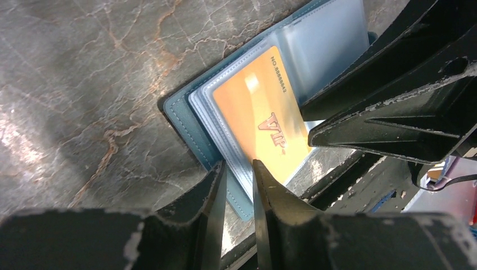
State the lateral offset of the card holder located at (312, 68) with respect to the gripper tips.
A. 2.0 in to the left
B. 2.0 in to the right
B
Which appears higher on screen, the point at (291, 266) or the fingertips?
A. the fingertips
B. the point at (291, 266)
A
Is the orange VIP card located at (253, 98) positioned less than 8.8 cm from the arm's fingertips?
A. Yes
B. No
A
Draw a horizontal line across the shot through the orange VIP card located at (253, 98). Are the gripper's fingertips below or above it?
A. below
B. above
A
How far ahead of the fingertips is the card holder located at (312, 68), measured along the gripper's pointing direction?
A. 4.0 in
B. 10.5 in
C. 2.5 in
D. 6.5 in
C
